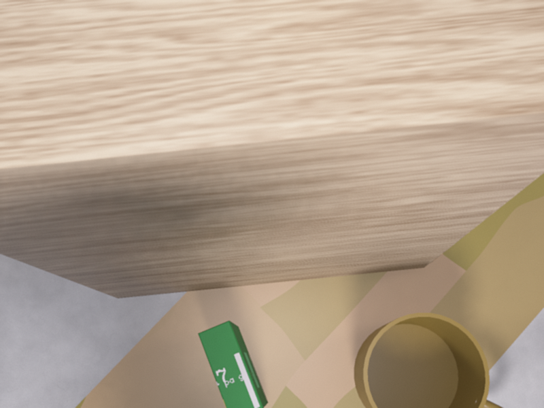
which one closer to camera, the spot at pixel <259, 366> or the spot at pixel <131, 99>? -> spot at pixel <131, 99>
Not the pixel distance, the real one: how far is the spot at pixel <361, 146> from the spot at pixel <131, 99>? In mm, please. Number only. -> 82
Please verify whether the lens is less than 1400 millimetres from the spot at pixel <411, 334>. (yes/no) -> Yes.
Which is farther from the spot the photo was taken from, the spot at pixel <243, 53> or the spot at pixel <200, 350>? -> spot at pixel <200, 350>
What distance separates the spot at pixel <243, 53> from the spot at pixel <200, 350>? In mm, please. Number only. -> 411
